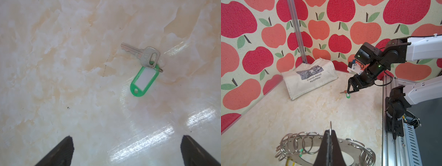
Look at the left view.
### How far do the fingertips need to slide left or right to match up with the loose key near column 140, row 54? Give it in cm. Number only. Use signs: + is right.
1.9

### lateral offset of the green tag near column 143, row 80 from the gripper fingers? Give it in cm. Number only. Positive means right.
2.4

### would 19 cm of forward travel leave the gripper short of the green tag near column 143, row 80
No

